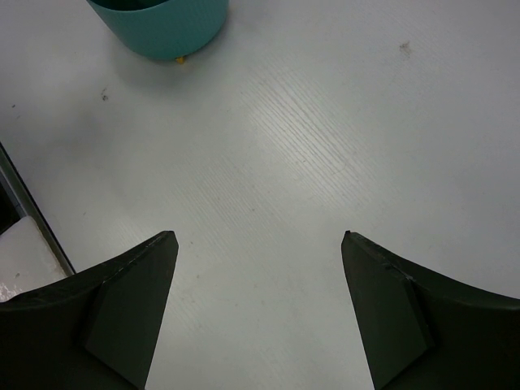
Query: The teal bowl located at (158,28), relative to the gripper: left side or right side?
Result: Left.
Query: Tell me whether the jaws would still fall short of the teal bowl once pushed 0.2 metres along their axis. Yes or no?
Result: Yes.
